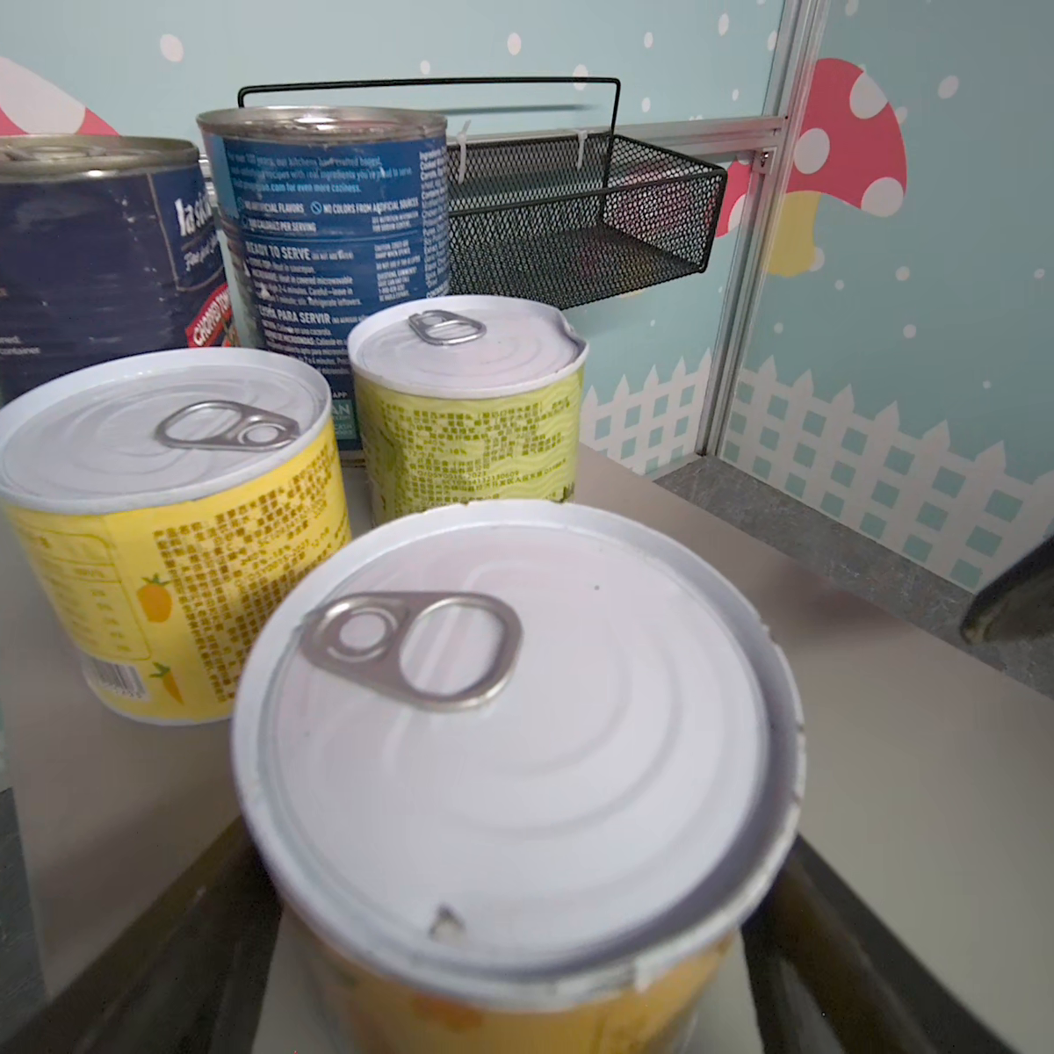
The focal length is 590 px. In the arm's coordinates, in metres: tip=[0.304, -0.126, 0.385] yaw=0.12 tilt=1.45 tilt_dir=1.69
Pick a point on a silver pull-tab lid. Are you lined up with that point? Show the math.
Silver pull-tab lid: at (363, 660)
Spot straight below the gripper: (501, 849)
Offset right in the image ≈ -0.018 m
Offset up in the image ≈ 0.005 m
Image right, in the arm's axes = (cos(yaw), sin(yaw)) = (cos(0.12), sin(0.12)) = (0.993, 0.120)
Image up, in the arm's axes = (-sin(yaw), cos(yaw)) = (-0.120, 0.993)
Move = offset right · image right + offset up · image up = -0.018 · (0.993, 0.120) + 0.005 · (-0.120, 0.993) = (-0.018, 0.003) m
New position = tip + move = (0.304, -0.126) + (-0.018, 0.003) = (0.286, -0.123) m
Length of the move = √((-0.018)² + 0.003²) = 0.018 m
Lined up (within 0.02 m)? 0.018 < 0.02, so yes
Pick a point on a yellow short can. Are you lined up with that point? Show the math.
Yellow short can: at (163, 473)
Spot straight below the gripper: (501, 849)
Offset right in the image ≈ -0.070 m
Offset up in the image ≈ 0.057 m
Image right, in the arm's axes = (cos(yaw), sin(yaw)) = (cos(0.12), sin(0.12)) = (0.993, 0.120)
Image up, in the arm's axes = (-sin(yaw), cos(yaw)) = (-0.120, 0.993)
Move = offset right · image right + offset up · image up = -0.070 · (0.993, 0.120) + 0.057 · (-0.120, 0.993) = (-0.076, 0.048) m
New position = tip + move = (0.304, -0.126) + (-0.076, 0.048) = (0.228, -0.078) m
Length of the move = √((-0.076)² + 0.048²) = 0.090 m
Lined up (within 0.02 m)? 0.090 ≥ 0.02, so no
